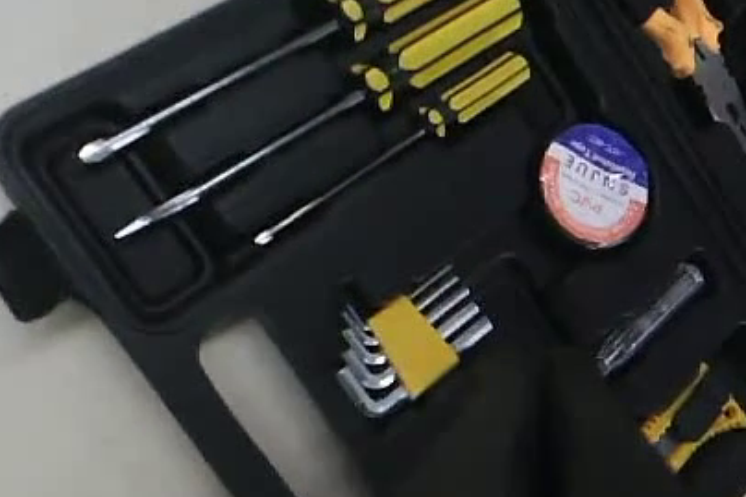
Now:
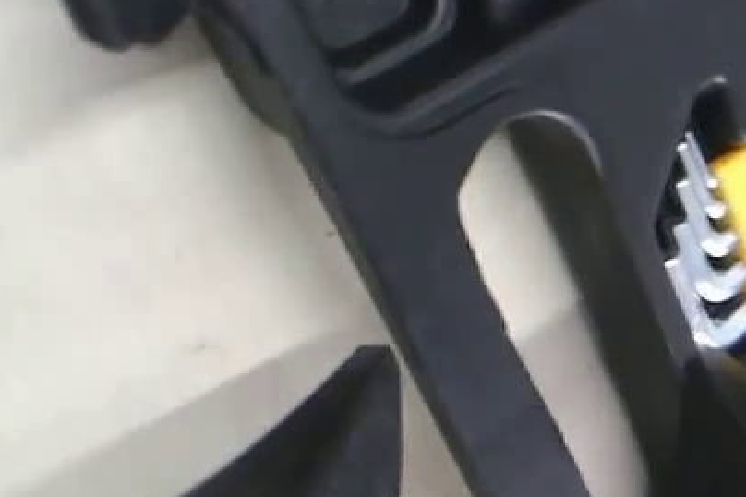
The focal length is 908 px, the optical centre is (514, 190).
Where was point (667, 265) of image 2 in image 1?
[338, 373]
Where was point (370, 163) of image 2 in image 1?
[152, 345]
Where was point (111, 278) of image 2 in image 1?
[62, 411]
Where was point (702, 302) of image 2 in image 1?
[366, 390]
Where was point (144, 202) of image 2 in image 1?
[74, 376]
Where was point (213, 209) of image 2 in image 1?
[106, 376]
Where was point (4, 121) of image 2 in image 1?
[13, 351]
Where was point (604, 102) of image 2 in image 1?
[281, 300]
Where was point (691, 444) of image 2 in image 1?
on the gripper
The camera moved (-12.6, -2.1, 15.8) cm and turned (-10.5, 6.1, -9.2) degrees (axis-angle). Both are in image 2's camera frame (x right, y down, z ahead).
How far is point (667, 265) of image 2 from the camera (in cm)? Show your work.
Same point in image 1: (338, 373)
Lens distortion: small
With the camera's turn undone = (338, 373) rotated by (10.5, -6.1, 9.2) degrees = (225, 169)
Shift in x = 225 - 667 = -442 px
Pixels from centre = 225 - 514 = -289 px
Depth = (focal length × move right - pixels from centre × move ahead) / shift = (908 × (-12.6) - (-289) × 15.8) / (-442) = (-11440.8 - (-4566.2)) / (-442) = -6874.6 / (-442) = 15.6 cm
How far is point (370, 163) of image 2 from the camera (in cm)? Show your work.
Same point in image 1: (152, 345)
Lens distortion: small
With the camera's turn undone = (152, 345) rotated by (10.5, -6.1, 9.2) degrees = (31, 111)
Shift in x = 31 - 370 = -339 px
Pixels from centre = 31 - 514 = -483 px
Depth = (focal length × move right - pixels from centre × move ahead) / shift = (908 × (-12.6) - (-483) × 15.8) / (-339) = (-11440.8 - (-7631.4)) / (-339) = -3809.4 / (-339) = 11.2 cm
